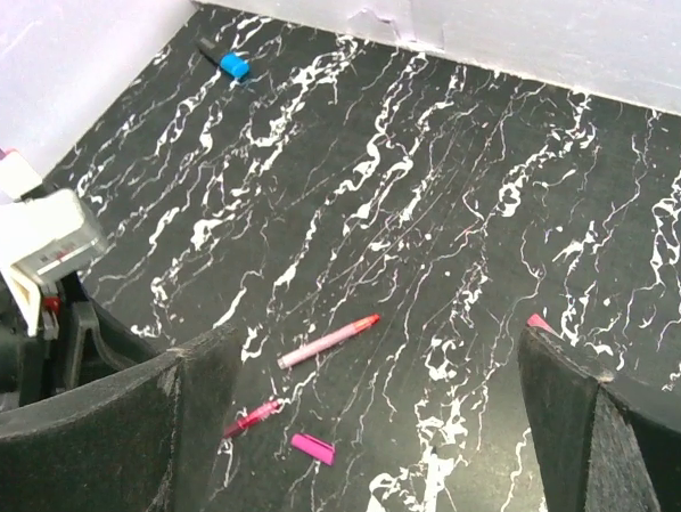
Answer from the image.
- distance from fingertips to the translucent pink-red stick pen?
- about 34.0 cm
